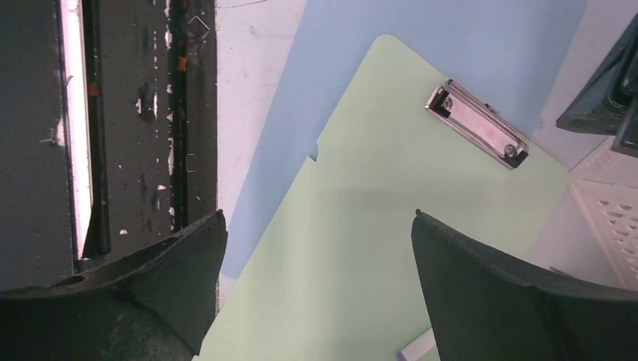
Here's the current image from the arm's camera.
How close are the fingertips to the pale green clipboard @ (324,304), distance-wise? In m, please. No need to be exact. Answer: 0.14 meters
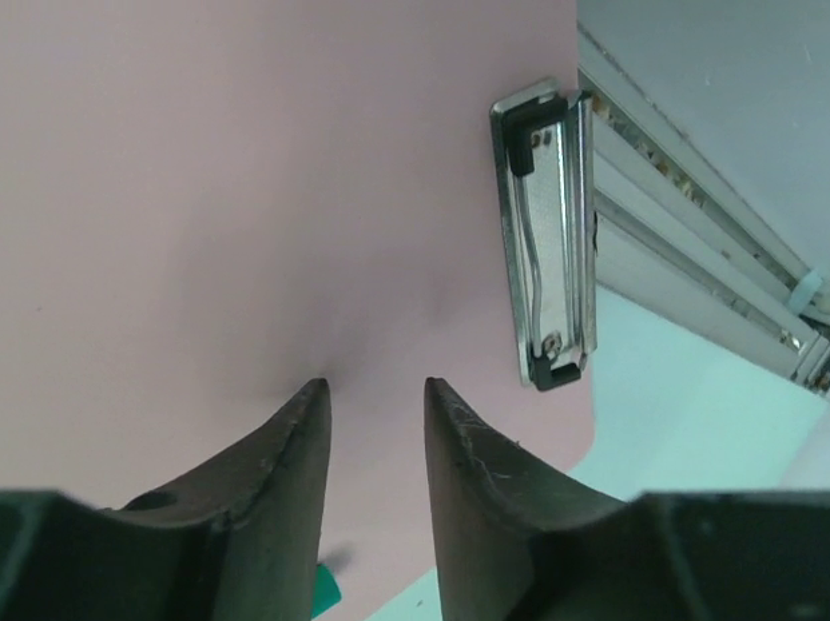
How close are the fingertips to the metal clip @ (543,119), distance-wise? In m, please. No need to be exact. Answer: 0.08 meters
